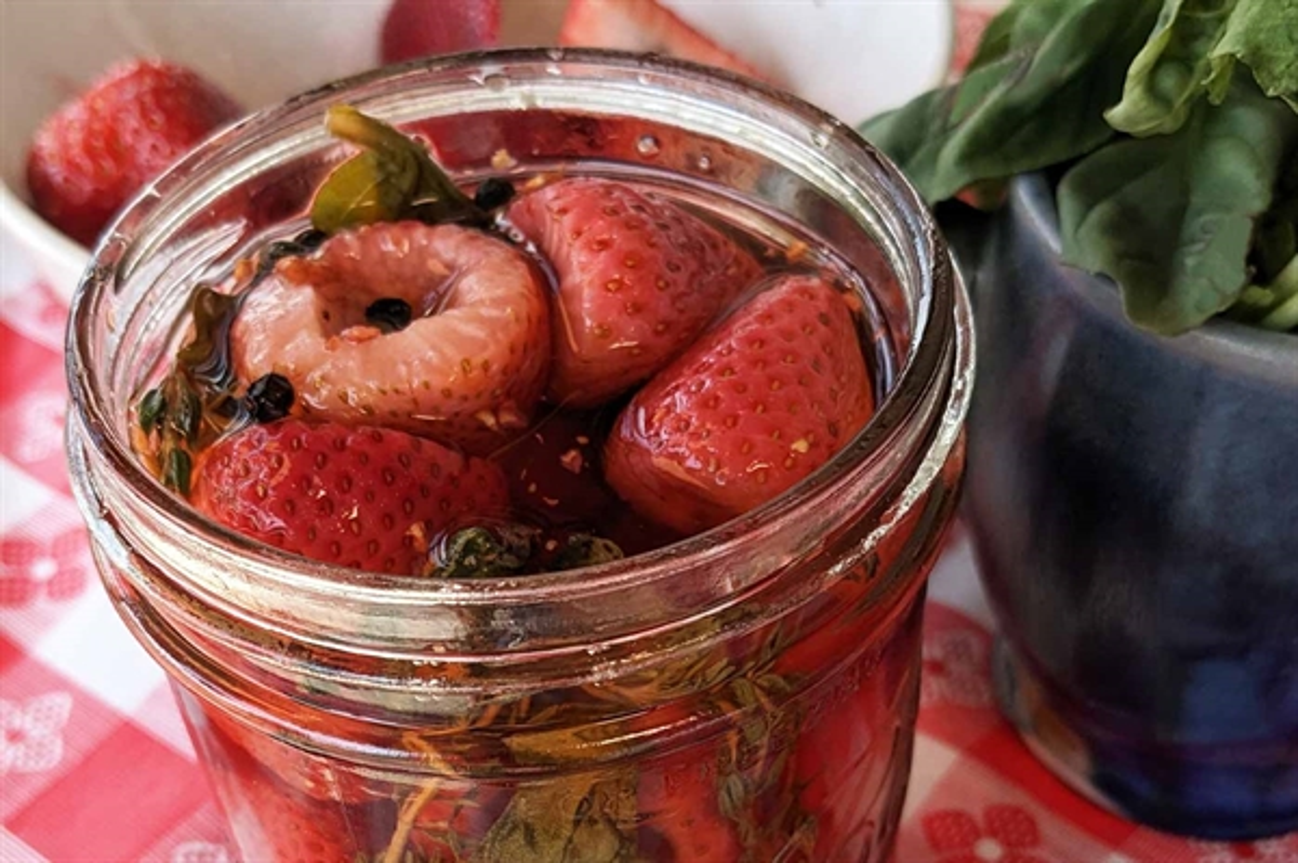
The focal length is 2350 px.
In terms of distance to the camera, between the jar rim and pixel (159,236) the larger belongs to pixel (159,236).
In terms of distance to the camera, between pixel (1030,505) and the whole strawberry at (345,492) the larger belongs to pixel (1030,505).
In terms of distance to the camera, between the basil leaf at (1180,208) and pixel (55,662) the larger belongs to pixel (55,662).
In terms of distance to the camera, between pixel (998,502) and the pale pink strawberry at (420,360) the larger belongs to pixel (998,502).
Straight-line distance, the pale pink strawberry at (420,360) to pixel (55,662): ten centimetres.
Measured point to point, the basil leaf at (1180,208) and the whole strawberry at (345,492) are nine centimetres apart.
